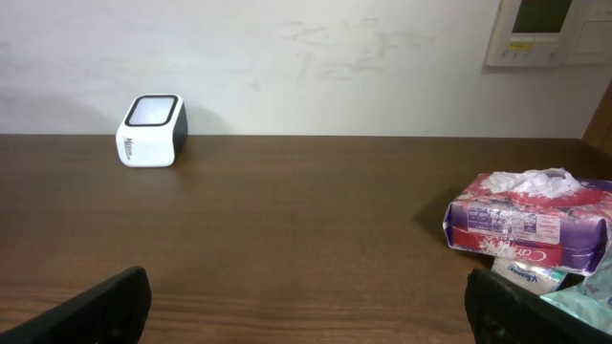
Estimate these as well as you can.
What is the distance between the camera and the surface at (593, 140)?

The depth is 625 mm.

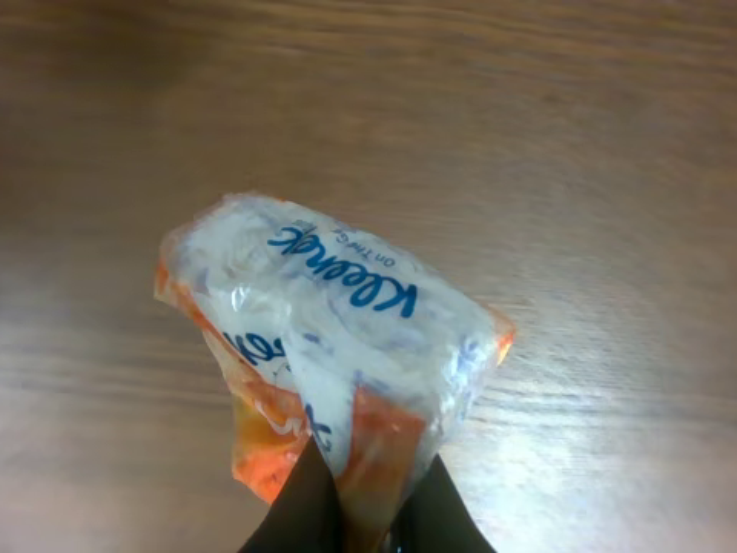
What is the distance between the camera and the surface at (581, 295)?

The depth is 235 mm.

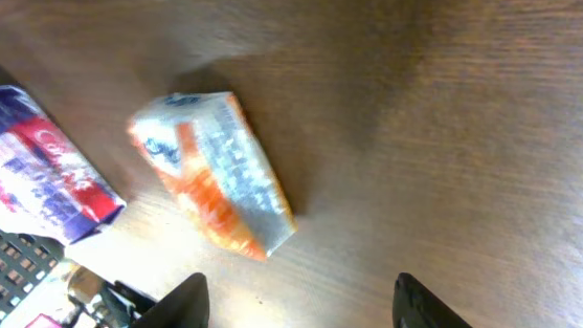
What is the distance between the camera and the surface at (249, 202)?

The depth is 145 mm.

